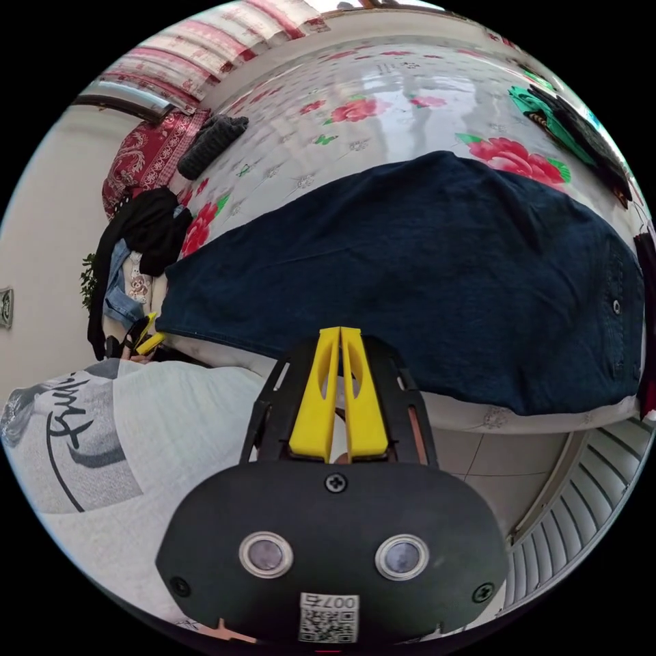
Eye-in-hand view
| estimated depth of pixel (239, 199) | 38.7 centimeters. |
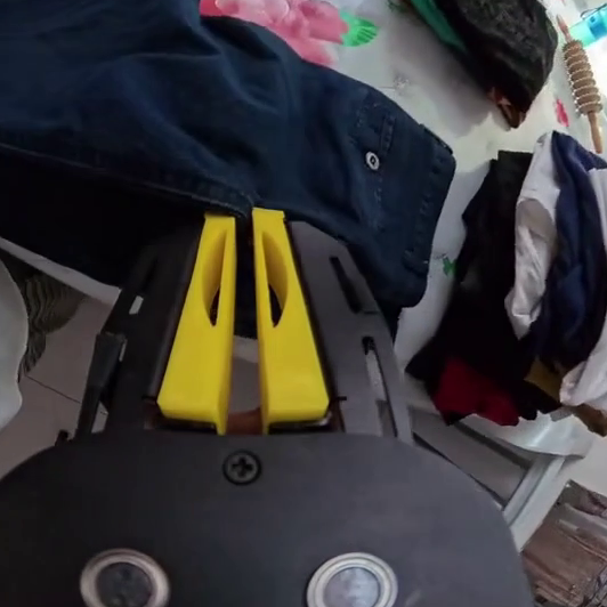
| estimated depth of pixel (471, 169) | 44.2 centimeters. |
